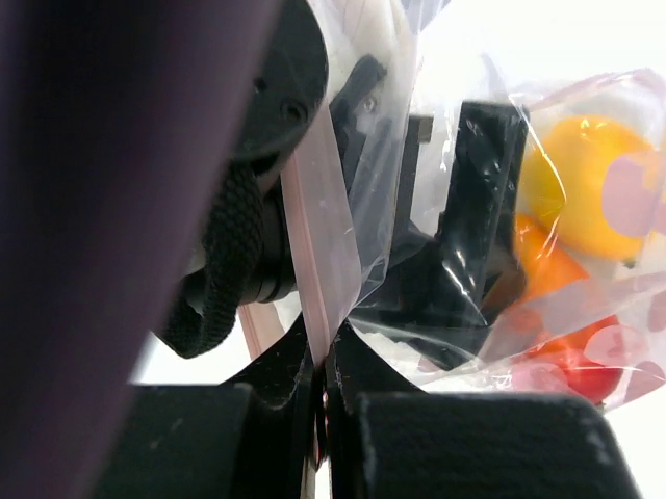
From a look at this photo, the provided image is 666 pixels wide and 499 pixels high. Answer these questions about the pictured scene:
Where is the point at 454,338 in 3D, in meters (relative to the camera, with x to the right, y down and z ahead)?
(0.047, 0.033, 0.159)

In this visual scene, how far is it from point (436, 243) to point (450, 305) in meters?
0.02

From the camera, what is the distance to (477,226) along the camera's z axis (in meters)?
0.15

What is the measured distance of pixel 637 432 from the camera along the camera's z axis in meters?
0.23

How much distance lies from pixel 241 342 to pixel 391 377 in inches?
10.00

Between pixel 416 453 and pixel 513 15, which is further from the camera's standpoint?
pixel 513 15

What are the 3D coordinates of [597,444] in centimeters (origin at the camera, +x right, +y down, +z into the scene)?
(2.1, 1.5, 3.1)

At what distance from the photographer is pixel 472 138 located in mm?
142

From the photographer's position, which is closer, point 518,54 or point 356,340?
point 356,340

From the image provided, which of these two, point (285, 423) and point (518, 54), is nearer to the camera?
point (285, 423)

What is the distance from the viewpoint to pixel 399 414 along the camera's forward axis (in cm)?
3.3

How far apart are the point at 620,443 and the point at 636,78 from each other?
0.23 metres

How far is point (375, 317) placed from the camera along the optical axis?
16.2cm

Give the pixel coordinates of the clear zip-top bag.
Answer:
(467, 312)

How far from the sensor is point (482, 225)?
0.478 feet

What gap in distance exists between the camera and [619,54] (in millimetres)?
272

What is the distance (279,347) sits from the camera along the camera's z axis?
101mm

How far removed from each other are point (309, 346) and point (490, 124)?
9.6 centimetres
